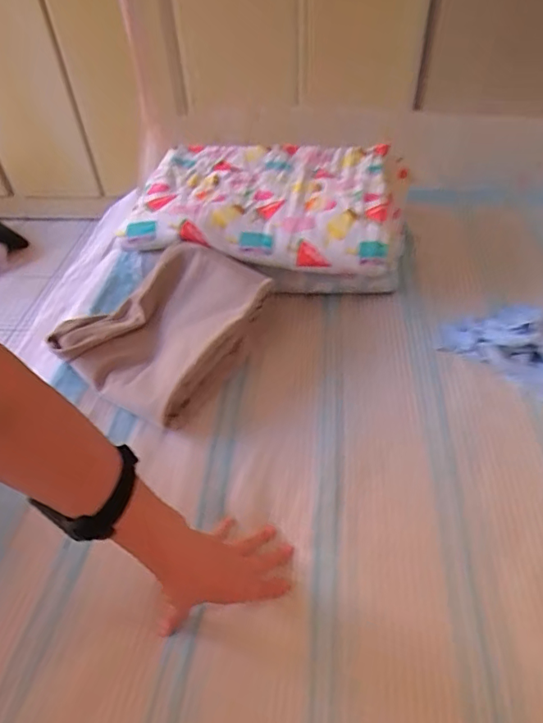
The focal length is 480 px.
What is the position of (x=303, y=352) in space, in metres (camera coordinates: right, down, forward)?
(0.055, -0.016, 0.810)

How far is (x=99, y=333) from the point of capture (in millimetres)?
762

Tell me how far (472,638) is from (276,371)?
45.0 cm

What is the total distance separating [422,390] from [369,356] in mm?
105

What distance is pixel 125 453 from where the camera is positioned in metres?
0.42

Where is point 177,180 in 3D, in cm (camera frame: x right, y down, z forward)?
(-18.7, -36.0, 94.5)

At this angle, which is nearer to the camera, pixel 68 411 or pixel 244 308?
pixel 68 411

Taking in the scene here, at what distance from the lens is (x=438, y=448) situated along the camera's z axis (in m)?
0.66

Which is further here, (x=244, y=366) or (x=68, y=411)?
(x=244, y=366)

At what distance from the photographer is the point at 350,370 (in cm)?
77.2

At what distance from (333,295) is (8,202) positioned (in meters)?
1.71

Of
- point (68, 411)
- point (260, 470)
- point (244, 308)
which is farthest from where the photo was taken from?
point (244, 308)

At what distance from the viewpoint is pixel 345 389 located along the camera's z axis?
2.462ft

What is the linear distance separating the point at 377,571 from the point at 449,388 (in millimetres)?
307

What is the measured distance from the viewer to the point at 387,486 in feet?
2.08

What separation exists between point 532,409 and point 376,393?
22.4 centimetres

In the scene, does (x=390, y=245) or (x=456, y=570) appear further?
(x=390, y=245)

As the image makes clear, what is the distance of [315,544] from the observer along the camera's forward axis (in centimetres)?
59.0

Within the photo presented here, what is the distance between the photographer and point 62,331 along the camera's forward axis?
29.16 inches

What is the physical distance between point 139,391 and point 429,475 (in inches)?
17.14

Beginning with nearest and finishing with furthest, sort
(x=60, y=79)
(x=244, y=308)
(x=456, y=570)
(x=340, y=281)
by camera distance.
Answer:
(x=456, y=570), (x=244, y=308), (x=340, y=281), (x=60, y=79)

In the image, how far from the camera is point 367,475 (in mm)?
646

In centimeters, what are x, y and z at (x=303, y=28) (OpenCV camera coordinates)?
(9.6, -98.4, 140.3)
